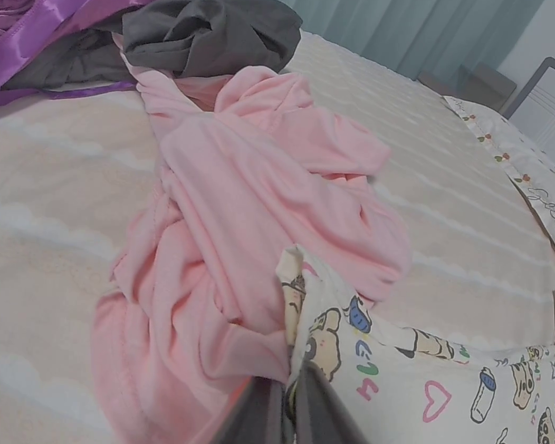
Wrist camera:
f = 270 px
Measured from the camera, the farther of the surface at column 436, row 69 and the surface at column 518, row 230 is the surface at column 436, row 69.
Measured from the camera, the farther of the surface at column 104, row 106 and the surface at column 68, row 179 is the surface at column 104, row 106.
Measured from the camera, the farther of the surface at column 102, row 225 and the surface at column 159, row 330 is the surface at column 102, row 225.
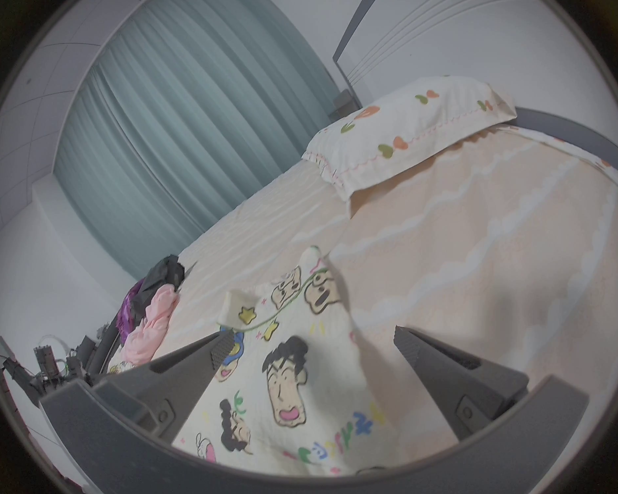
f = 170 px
Measured from the camera, the farther of the surface at column 360, row 128 and the surface at column 284, row 326 is the surface at column 360, row 128.
Measured from the camera, the farther of the surface at column 414, row 234 and the surface at column 437, row 257 is the surface at column 414, row 234.
Measured from the camera, the farther of the surface at column 392, row 382 and the surface at column 429, row 150 is the surface at column 429, row 150.
